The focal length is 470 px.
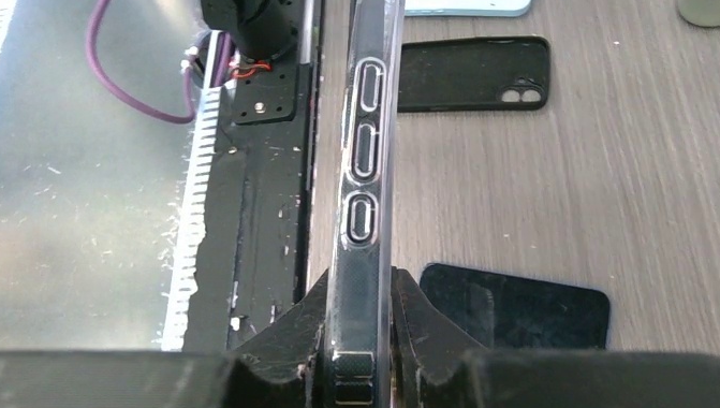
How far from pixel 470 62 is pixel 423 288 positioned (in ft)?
0.73

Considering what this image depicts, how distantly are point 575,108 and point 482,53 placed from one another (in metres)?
0.10

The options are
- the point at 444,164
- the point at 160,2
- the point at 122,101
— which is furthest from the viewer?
the point at 160,2

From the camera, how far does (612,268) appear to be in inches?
13.72

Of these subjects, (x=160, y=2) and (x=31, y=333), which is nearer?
(x=31, y=333)

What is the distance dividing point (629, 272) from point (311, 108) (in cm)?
33.3

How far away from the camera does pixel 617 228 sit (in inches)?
14.12

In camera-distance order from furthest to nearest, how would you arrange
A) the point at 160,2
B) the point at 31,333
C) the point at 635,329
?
the point at 160,2 > the point at 31,333 > the point at 635,329

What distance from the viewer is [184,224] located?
0.47m

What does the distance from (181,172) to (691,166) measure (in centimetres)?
47.3

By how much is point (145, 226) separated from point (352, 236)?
45.2cm

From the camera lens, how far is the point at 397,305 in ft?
0.35

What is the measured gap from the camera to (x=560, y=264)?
0.36 m

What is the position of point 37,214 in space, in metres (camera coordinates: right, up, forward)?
(-0.361, -0.012, 0.530)

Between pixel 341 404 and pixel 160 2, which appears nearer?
pixel 341 404

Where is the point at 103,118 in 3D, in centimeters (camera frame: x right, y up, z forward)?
(-30.1, 10.0, 56.0)

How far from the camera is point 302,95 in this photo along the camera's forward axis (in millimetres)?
491

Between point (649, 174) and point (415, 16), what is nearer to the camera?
point (649, 174)

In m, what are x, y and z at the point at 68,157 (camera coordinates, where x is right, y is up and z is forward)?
(-0.338, 0.054, 0.551)

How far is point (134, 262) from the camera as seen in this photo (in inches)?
18.52

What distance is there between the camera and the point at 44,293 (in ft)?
1.60

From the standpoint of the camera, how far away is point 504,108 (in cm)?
42.2

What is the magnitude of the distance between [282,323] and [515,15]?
0.45 meters
